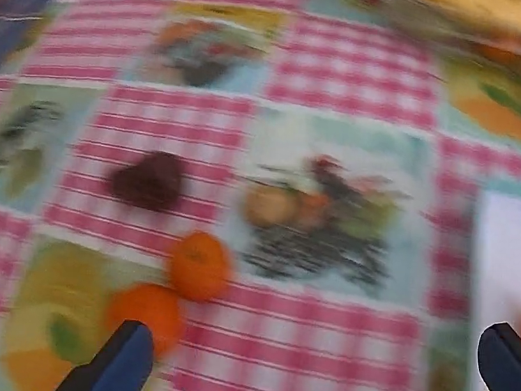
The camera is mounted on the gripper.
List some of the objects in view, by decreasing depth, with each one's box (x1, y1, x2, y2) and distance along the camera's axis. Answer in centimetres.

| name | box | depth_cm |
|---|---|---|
| dark brown fruit | [109, 152, 185, 211] | 20.4 |
| orange fruit | [169, 231, 232, 302] | 18.4 |
| orange fruit | [104, 283, 184, 358] | 17.1 |

